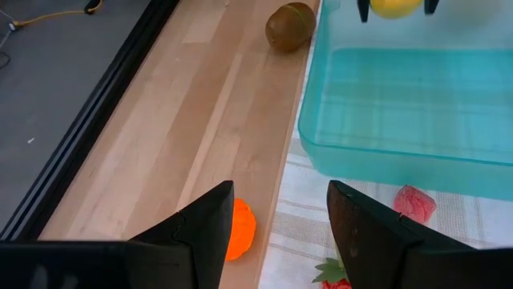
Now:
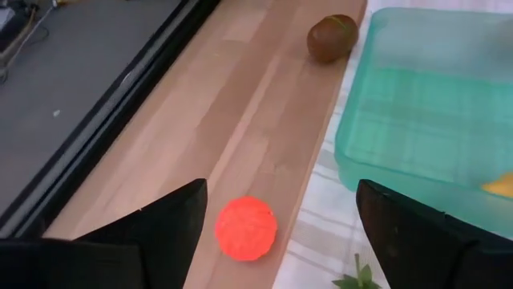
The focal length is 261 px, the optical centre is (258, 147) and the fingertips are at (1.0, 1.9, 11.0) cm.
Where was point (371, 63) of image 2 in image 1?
[330, 47]
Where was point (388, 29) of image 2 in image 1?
[341, 11]
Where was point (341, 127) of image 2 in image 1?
[303, 113]
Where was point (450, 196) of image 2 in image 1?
[422, 167]
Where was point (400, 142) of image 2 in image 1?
[366, 121]
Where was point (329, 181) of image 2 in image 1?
[303, 168]
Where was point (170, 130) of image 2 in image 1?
[141, 140]
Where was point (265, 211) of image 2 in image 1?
[243, 207]
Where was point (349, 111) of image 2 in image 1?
[311, 96]
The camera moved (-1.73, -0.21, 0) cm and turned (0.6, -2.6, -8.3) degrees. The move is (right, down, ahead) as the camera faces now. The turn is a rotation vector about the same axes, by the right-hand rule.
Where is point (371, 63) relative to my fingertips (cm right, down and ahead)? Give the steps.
In image 1: (330, 47)
Lens distortion: small
With the camera's turn undone = (330, 47) rotated by (-0.6, 2.6, 8.3) degrees = (356, 61)
Parallax in x = 356 - 371 = -15 px
Pixels from centre = 356 - 258 = 98 px
Depth = (focal length · move right - pixels from centre · move ahead) / parallax = (261 · (-1.73) - 98 · 0) / (-15) = (-451.53 - 0) / (-15) = -451.53 / (-15) = 30.1 cm
Right of the camera ≈ 13.2 cm
Down from the camera ≈ -9.7 cm
Offset = (right, down, depth) - fingertips = (13.2, -9.7, 30.1) - (1.0, 1.9, 11.0) = (12.2, -11.6, 19.1) cm
Is that point where the fingertips would close? no
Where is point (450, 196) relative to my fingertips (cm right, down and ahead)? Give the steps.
In image 1: (422, 167)
Lens distortion: small, but there's too little parallax to triangulate reliably
Depth by eye ≈ 17.3 cm
Right of the camera ≈ 12.9 cm
Down from the camera ≈ 3.3 cm
Offset = (right, down, depth) - fingertips = (12.9, 3.3, 17.3) - (1.0, 1.9, 11.0) = (11.9, 1.4, 6.3) cm
Is that point where the fingertips would close? no
